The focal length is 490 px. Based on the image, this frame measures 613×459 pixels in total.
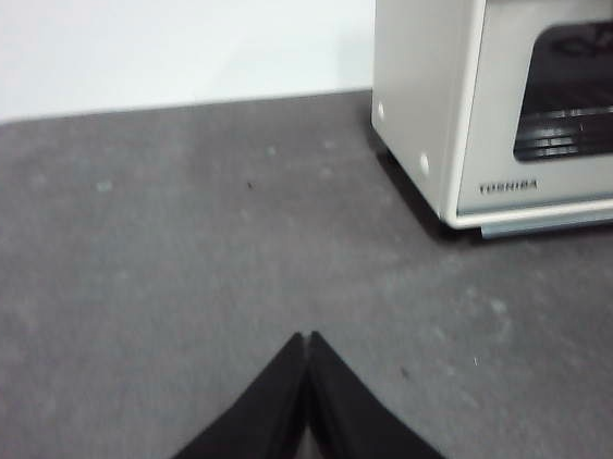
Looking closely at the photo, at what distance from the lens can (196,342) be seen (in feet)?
0.987

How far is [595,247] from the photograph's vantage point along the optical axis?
0.363 m

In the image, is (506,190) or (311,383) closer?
(311,383)

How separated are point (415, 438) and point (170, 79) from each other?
0.674m

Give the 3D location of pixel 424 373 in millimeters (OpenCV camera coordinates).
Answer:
(64, 79, 272)

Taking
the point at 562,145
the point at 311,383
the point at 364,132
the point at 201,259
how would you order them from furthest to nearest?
the point at 364,132
the point at 201,259
the point at 562,145
the point at 311,383

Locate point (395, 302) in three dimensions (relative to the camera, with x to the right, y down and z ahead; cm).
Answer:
(5.8, 4.8, 32.1)

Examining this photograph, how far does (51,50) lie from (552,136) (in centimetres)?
59.8

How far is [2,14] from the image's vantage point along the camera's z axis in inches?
23.69

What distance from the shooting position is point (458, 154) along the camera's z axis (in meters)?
0.317

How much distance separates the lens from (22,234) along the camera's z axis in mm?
416

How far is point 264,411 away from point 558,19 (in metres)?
0.285

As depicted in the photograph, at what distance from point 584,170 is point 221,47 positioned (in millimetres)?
485

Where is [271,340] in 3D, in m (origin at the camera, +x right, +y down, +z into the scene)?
(-0.021, 0.067, 0.298)

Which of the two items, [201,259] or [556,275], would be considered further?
[201,259]

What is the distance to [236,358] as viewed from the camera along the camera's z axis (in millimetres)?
288

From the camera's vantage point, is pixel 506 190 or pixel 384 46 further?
pixel 384 46

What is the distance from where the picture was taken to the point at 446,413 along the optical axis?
0.818 ft

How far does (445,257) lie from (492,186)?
0.201 ft

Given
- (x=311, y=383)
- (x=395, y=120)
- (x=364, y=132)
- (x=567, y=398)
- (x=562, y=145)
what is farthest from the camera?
(x=364, y=132)

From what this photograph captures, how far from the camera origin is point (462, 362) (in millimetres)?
277

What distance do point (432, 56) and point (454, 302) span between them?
163 millimetres

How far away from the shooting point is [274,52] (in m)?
0.674
